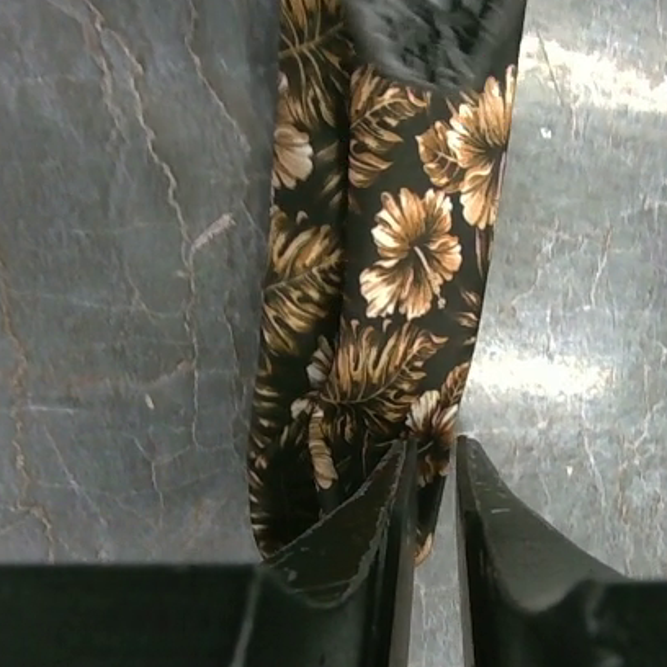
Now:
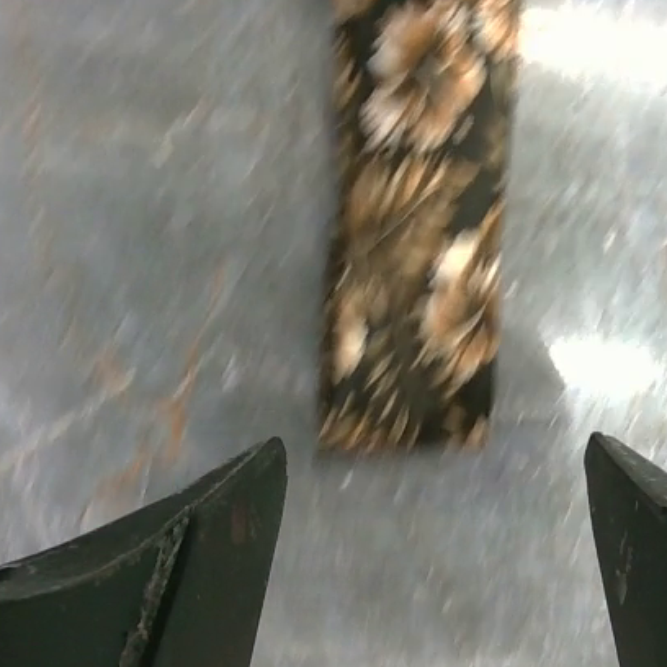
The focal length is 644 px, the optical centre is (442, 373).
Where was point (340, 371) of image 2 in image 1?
moved
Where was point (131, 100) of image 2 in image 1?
[118, 358]
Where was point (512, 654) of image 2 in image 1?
out of view
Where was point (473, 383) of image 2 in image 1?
moved
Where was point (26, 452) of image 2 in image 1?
hidden
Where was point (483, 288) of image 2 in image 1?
moved
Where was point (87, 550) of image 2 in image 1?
on the gripper
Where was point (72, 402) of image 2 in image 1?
hidden
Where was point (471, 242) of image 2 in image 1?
moved
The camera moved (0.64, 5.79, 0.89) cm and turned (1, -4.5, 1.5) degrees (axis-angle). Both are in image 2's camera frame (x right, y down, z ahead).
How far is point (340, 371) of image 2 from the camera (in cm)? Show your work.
Same point in image 1: it moved, so can't triangulate
Estimated depth ≈ 14.5 cm
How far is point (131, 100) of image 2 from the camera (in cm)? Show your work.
Same point in image 1: (118, 358)
Lens distortion: small
With the camera's turn undone = (118, 358) rotated by (-1, 4.5, -1.5) degrees = (179, 377)
Disparity in y = 377 - 100 = 277 px
Pixels from centre = 377 - 373 = 4 px
Depth = (focal length * move down - pixels from centre * move ahead) / disparity = (644 * 5.79 - 4 * 0.89) / 277 = (3728.76 - 3.56) / 277 = 3725.2 / 277 = 13.4 cm
